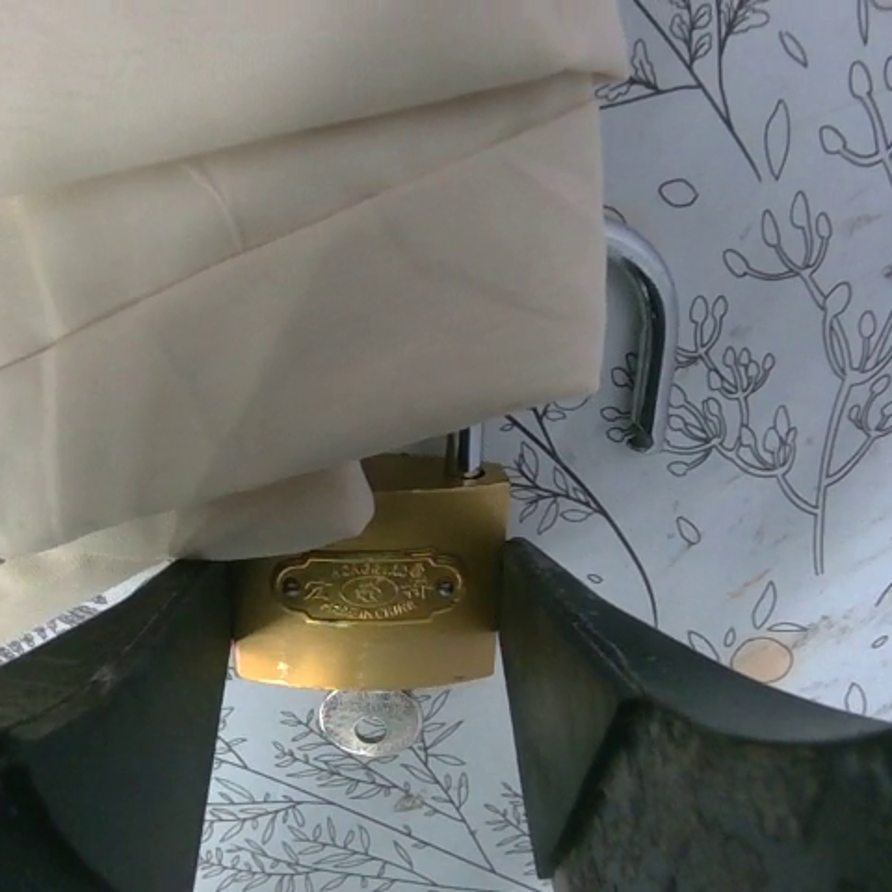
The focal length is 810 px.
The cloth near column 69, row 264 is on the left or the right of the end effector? left
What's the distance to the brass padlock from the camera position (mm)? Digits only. 139
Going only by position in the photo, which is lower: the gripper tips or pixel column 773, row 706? pixel column 773, row 706
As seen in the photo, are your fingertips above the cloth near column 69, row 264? no
